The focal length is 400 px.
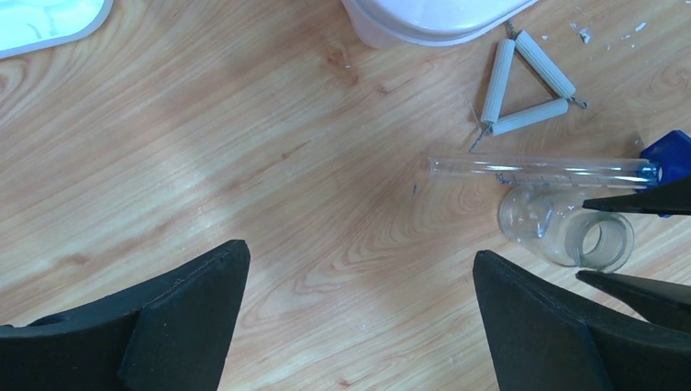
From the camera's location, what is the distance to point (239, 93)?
25.3cm

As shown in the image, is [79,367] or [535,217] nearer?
[79,367]

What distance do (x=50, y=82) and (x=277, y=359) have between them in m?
0.227

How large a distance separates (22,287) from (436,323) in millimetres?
277

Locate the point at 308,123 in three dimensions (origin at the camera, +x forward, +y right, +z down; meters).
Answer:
(0.259, -0.023, -0.046)

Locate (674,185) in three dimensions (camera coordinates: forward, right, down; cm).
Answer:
(15.2, 13.2, -0.4)

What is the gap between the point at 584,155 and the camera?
27.5cm

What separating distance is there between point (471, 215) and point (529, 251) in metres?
0.044

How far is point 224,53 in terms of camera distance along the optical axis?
0.249 meters

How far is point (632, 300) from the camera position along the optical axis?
0.561ft

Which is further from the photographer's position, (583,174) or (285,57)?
(583,174)

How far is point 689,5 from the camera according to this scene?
0.266 m

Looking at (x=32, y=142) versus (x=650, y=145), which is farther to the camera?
(x=650, y=145)

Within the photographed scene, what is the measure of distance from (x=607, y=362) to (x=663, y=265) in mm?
303

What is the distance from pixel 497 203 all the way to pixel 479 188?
0.018 m

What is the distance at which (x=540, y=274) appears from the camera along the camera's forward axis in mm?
285

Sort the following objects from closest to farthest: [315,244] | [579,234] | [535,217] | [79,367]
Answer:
[79,367]
[579,234]
[535,217]
[315,244]

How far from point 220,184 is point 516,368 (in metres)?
0.208

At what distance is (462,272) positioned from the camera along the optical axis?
28.0 centimetres

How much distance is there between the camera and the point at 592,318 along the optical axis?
0.080 m

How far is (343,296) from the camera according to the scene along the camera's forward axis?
27.6 cm

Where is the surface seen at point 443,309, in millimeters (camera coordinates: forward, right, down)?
(283, 71, 83)

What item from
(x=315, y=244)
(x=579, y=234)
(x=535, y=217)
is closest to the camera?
(x=579, y=234)
